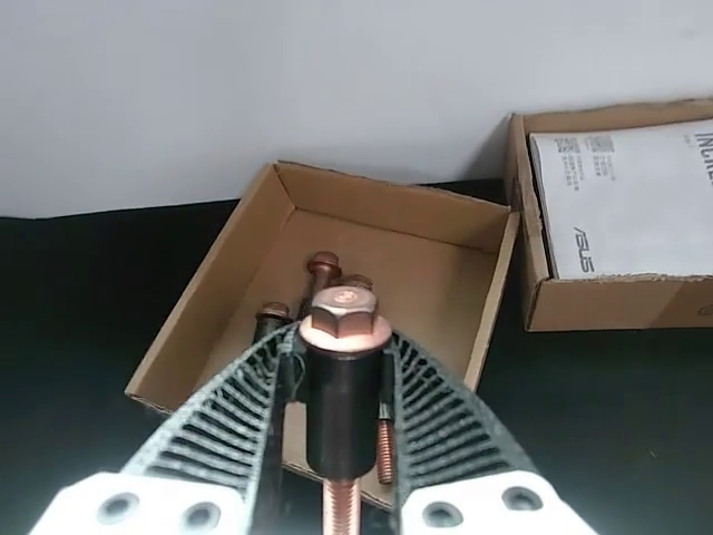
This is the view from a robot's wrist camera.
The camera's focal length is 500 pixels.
Quick one: depth of the spot at 134,159 in mm?
around 340 millimeters
Depth check: which is nearer the camera, the spot at 245,112 or the spot at 498,443?
the spot at 498,443
From the camera's point of view, which is nearer: the spot at 299,506 or the spot at 164,169?
the spot at 299,506
Let me check the distance from the spot at 134,159 to the spot at 299,506. [mm]
around 241 millimeters
